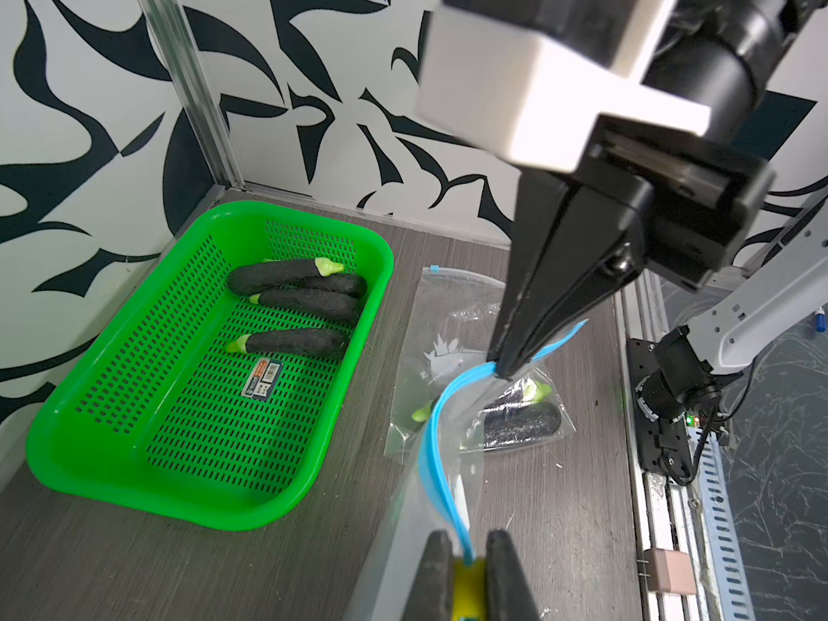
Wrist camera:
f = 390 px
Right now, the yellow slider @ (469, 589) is 1.3 cm from the gripper tips.
